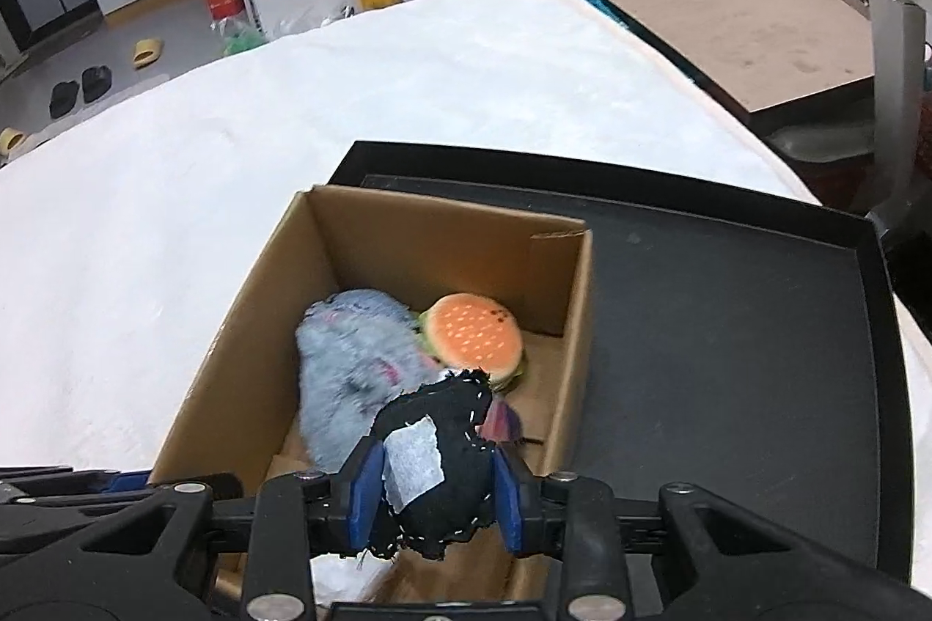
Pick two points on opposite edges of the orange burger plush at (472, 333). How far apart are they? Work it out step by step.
Real size ~ 5.6 cm
Endpoints: (423, 313), (524, 354)
Size in pixels = sqrt((524 - 423)**2 + (354 - 313)**2) = 109 px
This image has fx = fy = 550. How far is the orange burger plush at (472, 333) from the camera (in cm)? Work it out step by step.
Depth = focal length * real size / size in pixels = 550 * 5.6 / 109 = 28.3 cm
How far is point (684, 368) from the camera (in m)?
0.292
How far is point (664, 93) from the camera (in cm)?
43.6
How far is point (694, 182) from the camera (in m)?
0.327
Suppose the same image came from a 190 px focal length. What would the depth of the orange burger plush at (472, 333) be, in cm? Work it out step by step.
Depth = focal length * real size / size in pixels = 190 * 5.6 / 109 = 9.8 cm
